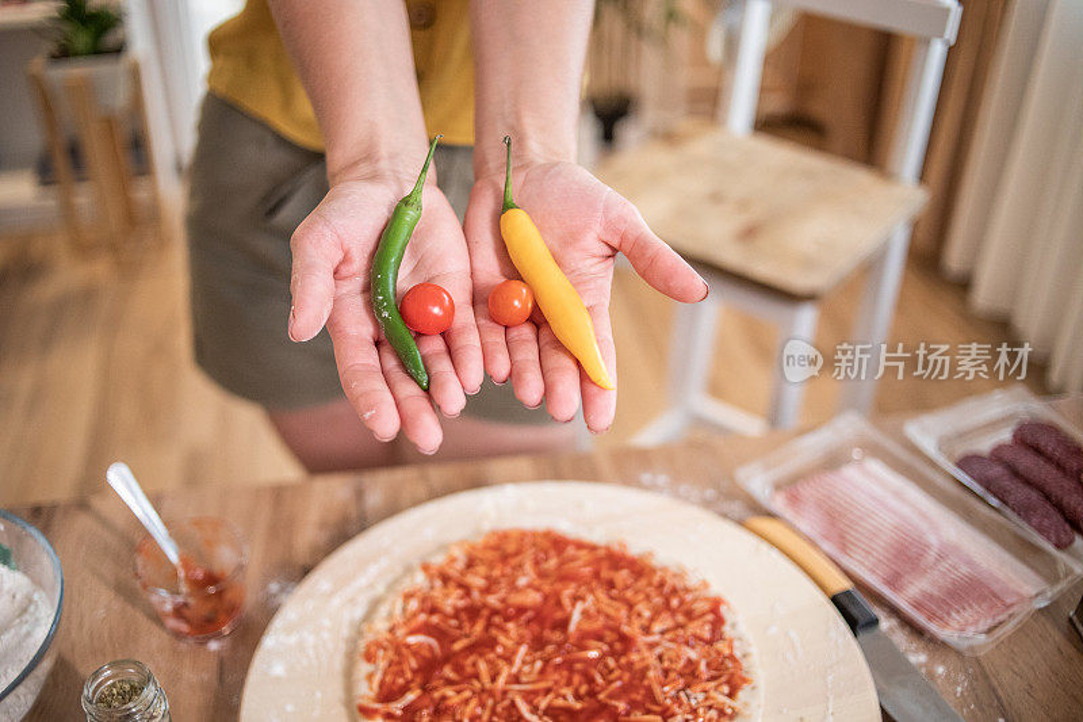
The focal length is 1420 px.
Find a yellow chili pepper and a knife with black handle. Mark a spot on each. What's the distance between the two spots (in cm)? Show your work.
Yellow chili pepper: at (548, 285), depth ≈ 83.3 cm
Knife with black handle: at (864, 627), depth ≈ 80.5 cm
Offset in the image plane ≈ 26.5 cm
Depth offset = 83.3 - 80.5 = 2.8 cm
Straight-line distance = √(offset in the image plane² + depth offset²) = √(26.5² + 2.8²) = 26.6 cm
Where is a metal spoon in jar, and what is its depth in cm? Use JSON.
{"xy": [144, 512], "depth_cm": 82.1}
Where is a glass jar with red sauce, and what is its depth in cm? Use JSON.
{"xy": [196, 579], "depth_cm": 84.6}
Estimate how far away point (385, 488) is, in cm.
92.8
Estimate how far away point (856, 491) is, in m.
0.91
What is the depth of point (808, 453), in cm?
94.8
